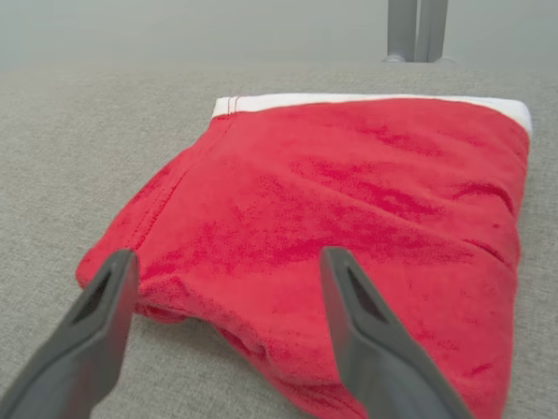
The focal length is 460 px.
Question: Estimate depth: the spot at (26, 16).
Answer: From the viewpoint of this photo, the spot at (26, 16) is 93.5cm away.

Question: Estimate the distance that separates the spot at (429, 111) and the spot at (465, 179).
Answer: The spot at (429, 111) and the spot at (465, 179) sit about 4.6cm from each other.

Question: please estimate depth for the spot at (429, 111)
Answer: The depth of the spot at (429, 111) is 22.2cm.

